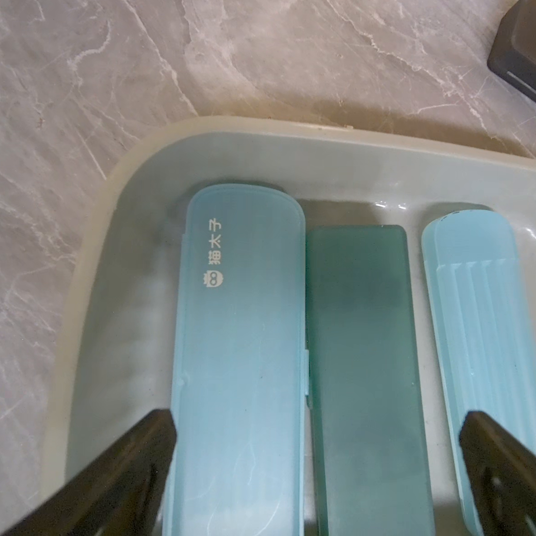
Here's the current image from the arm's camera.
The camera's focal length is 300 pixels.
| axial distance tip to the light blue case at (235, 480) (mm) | 35 |
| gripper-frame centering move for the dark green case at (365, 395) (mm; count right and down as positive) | [+33, +68] |
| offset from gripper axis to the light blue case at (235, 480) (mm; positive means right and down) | [-42, +90] |
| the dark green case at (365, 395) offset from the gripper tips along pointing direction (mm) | 69 |
